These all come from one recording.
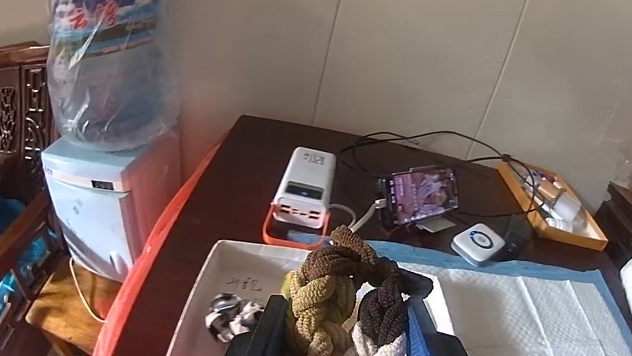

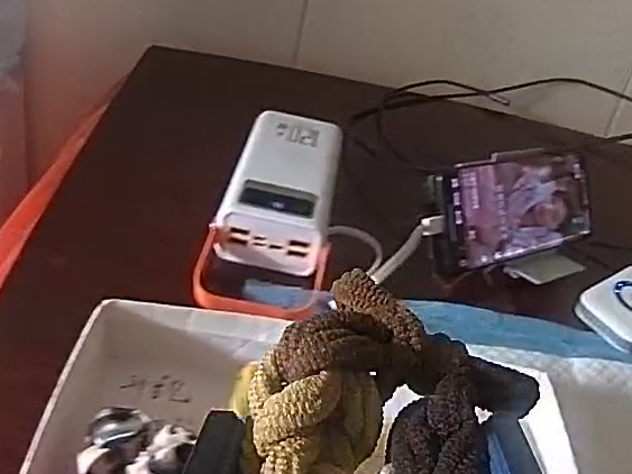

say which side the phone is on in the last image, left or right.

right

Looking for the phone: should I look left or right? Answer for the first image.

right

